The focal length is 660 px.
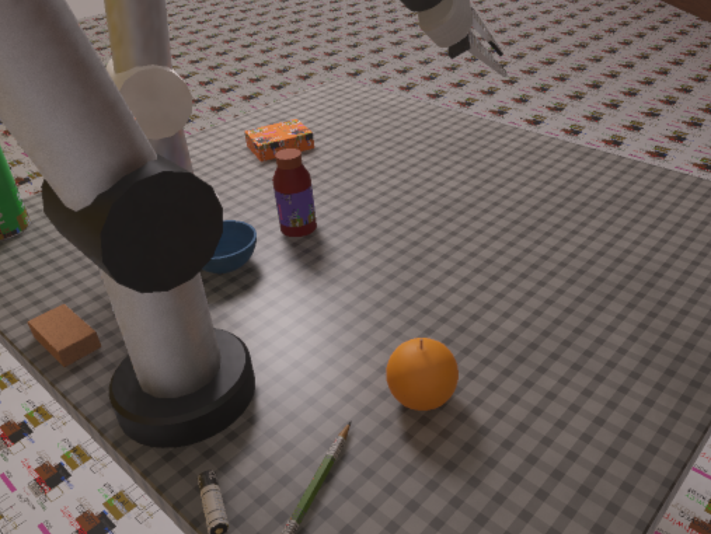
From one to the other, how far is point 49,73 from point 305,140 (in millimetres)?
638

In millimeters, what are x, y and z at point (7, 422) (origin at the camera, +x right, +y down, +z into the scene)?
(-815, 364, 1631)

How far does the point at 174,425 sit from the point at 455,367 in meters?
0.230

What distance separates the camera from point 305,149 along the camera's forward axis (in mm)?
1019

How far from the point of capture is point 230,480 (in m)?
0.528

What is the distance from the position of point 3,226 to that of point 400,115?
2.013 feet

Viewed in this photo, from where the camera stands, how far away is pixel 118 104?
0.432 m

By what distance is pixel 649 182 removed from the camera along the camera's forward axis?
86.0 centimetres

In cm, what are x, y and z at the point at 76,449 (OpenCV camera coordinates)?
(-62.2, 40.7, 154.4)

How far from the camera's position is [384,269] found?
0.743m

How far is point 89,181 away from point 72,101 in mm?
55

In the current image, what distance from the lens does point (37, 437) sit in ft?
5.192

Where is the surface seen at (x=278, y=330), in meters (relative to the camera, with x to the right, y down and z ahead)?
(-0.077, 0.063, 0.672)

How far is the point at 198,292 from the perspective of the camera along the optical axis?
1.741 feet

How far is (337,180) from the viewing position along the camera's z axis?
0.932 m

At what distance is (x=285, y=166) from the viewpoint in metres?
0.768
